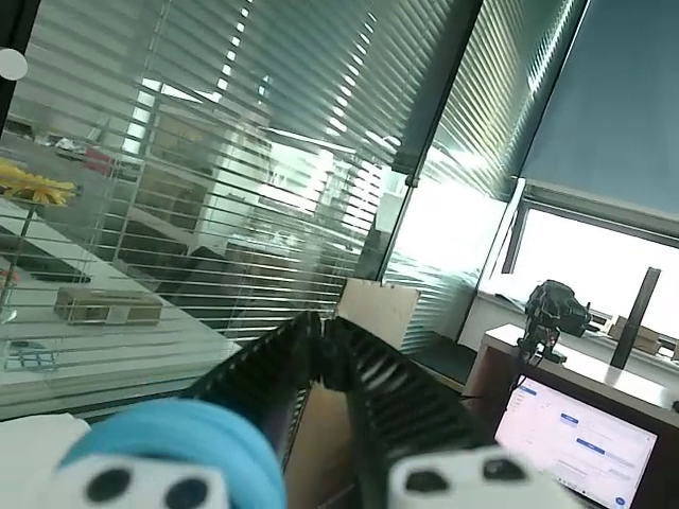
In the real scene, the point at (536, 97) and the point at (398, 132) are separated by 86.5 cm, point to point.
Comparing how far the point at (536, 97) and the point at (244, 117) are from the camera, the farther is the point at (536, 97).
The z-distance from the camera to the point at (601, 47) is 182.1 cm.
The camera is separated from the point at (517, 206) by 194.6 cm.
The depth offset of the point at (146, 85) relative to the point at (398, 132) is -50.1 cm.
